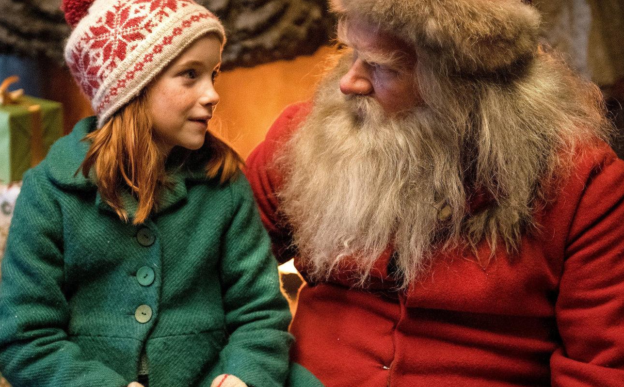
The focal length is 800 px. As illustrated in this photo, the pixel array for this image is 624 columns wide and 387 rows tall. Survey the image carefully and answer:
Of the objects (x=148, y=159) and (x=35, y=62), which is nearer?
(x=148, y=159)

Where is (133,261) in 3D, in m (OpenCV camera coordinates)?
(-0.30, 0.11, 1.34)

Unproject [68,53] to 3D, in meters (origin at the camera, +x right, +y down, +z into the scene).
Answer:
(-0.43, -0.24, 1.39)

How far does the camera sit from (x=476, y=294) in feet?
4.54

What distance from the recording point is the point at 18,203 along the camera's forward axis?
4.42 ft

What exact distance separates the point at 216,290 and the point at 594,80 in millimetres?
1218

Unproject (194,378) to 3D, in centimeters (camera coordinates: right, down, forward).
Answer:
(-20, 32, 138)

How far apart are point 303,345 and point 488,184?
47cm

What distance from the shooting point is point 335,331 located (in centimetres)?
153

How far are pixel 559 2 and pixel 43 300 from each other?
1523 millimetres

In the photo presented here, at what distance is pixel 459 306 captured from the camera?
4.58 ft

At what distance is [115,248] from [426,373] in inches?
23.2

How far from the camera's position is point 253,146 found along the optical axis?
90.4 inches

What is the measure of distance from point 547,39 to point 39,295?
139 cm

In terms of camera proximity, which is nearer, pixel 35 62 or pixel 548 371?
pixel 548 371

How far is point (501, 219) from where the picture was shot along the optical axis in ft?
4.55

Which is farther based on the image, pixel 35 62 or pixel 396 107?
pixel 35 62

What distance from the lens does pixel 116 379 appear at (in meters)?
1.25

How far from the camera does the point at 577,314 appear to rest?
1.37 m

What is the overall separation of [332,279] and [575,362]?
0.46 metres

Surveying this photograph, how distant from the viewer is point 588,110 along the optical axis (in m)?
1.47
